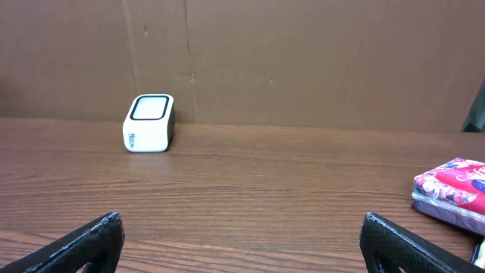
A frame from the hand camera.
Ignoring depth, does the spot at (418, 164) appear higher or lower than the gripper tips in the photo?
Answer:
In the photo, the spot at (418, 164) appears higher than the gripper tips.
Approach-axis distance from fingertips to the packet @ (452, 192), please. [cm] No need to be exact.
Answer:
Around 18 centimetres forward.
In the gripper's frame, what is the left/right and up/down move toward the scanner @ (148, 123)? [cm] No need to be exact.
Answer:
It's 18 centimetres to the left and 11 centimetres down.
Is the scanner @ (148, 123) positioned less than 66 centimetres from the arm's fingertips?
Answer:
yes
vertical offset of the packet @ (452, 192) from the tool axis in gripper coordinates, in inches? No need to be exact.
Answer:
The up/down offset of the packet @ (452, 192) from the tool axis, in the gripper frame, is 5 inches down.
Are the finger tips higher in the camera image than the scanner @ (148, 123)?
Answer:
No.
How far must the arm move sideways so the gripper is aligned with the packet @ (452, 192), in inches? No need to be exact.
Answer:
It's 10 inches to the right.
